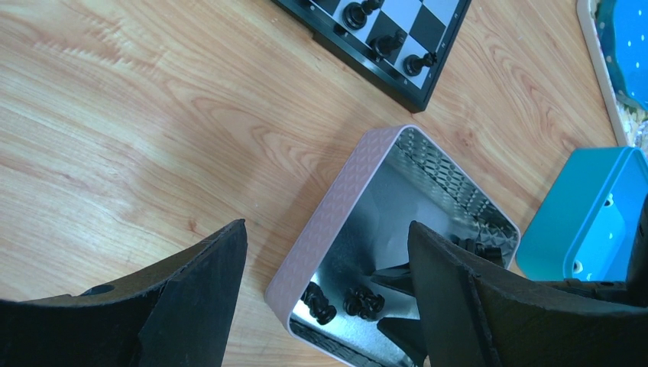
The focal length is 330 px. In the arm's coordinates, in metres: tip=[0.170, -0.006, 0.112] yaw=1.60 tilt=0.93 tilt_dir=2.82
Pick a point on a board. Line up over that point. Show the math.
Board: at (428, 19)
Going straight down, the gripper lands at: (265, 203)
Offset right in the image ≈ 0.135 m
Offset up in the image ≈ 0.157 m
Image right, in the arm's axes = (cos(yaw), sin(yaw)) = (cos(1.60), sin(1.60)) = (-0.029, 1.000)
Image up, in the arm's axes = (-sin(yaw), cos(yaw)) = (-1.000, -0.029)
Move = offset right * image right + offset up * image up = 0.135 * (-0.029, 1.000) + 0.157 * (-1.000, -0.029) = (-0.161, 0.130) m
New position = tip + move = (0.170, -0.006) + (-0.161, 0.130) = (0.009, 0.124) m
Distance to move = sqrt((-0.161)^2 + 0.130^2) = 0.207 m
Lined up before the move (within 0.02 m)? 0.207 >= 0.02, so no
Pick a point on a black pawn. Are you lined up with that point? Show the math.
Black pawn: at (415, 63)
Going straight down, the gripper lands at: (265, 203)
Offset right in the image ≈ 0.114 m
Offset up in the image ≈ 0.114 m
Image right, in the arm's axes = (cos(yaw), sin(yaw)) = (cos(1.60), sin(1.60)) = (-0.029, 1.000)
Image up, in the arm's axes = (-sin(yaw), cos(yaw)) = (-1.000, -0.029)
Move = offset right * image right + offset up * image up = 0.114 * (-0.029, 1.000) + 0.114 * (-1.000, -0.029) = (-0.117, 0.111) m
New position = tip + move = (0.170, -0.006) + (-0.117, 0.111) = (0.053, 0.105) m
Distance to move = sqrt((-0.117)^2 + 0.111^2) = 0.161 m
Lined up (within 0.02 m)? 0.161 >= 0.02, so no
